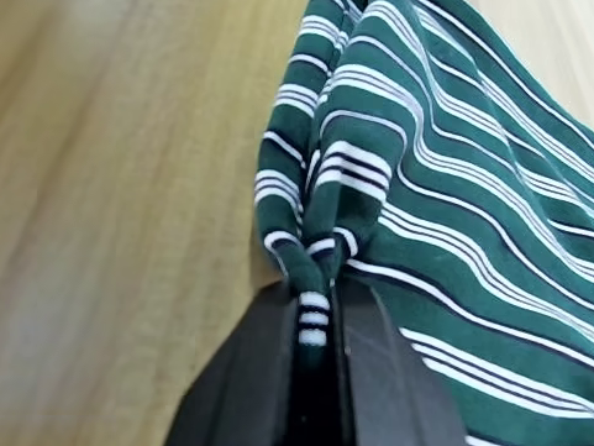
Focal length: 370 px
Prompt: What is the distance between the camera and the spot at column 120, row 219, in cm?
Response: 10.6

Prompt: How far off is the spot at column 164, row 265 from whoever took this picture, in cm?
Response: 10.5

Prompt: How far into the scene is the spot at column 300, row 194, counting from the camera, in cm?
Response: 10.7

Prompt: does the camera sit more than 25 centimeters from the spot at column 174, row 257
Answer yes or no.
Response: No

